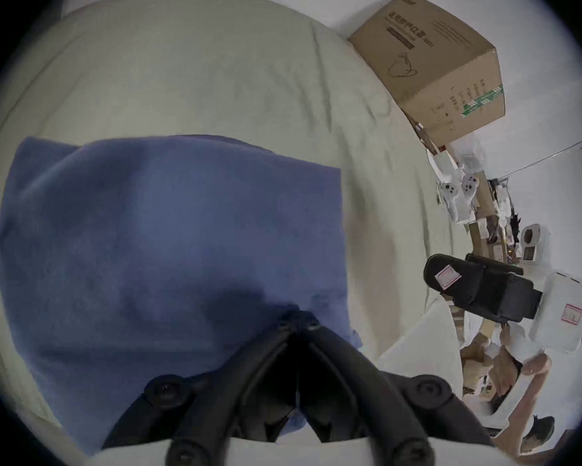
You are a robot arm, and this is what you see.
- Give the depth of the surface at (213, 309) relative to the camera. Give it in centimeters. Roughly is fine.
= 10
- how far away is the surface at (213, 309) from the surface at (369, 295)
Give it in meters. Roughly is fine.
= 0.15
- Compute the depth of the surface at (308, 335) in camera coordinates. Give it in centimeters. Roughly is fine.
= 8
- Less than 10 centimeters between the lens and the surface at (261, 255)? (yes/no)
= no
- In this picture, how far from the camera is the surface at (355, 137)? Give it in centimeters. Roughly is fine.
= 24
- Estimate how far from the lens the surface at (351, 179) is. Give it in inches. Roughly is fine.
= 8
